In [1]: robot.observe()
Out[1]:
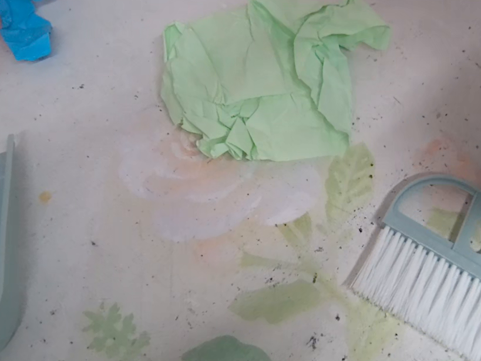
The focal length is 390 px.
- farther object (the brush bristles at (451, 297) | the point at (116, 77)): the point at (116, 77)
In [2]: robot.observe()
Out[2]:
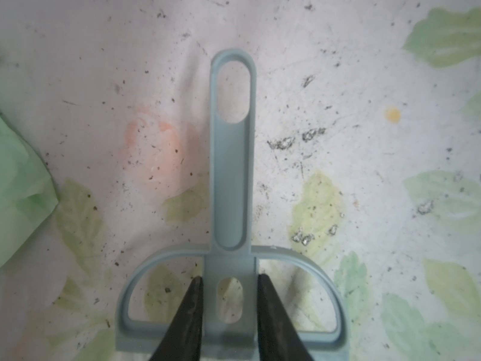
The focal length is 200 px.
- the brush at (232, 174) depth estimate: 9 cm
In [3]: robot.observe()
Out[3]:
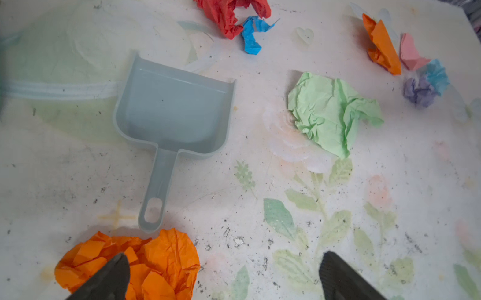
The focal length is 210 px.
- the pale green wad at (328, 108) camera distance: 29 cm
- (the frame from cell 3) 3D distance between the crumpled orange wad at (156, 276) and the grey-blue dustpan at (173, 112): 16 cm
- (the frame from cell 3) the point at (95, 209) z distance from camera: 19 cm
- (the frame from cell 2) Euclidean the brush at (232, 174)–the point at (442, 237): 13 cm
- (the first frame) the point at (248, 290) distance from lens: 21 cm
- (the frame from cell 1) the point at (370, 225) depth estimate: 21 cm
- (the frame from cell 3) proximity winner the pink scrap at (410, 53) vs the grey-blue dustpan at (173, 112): the grey-blue dustpan
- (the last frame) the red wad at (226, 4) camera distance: 25 cm
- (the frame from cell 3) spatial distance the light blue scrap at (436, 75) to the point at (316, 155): 31 cm
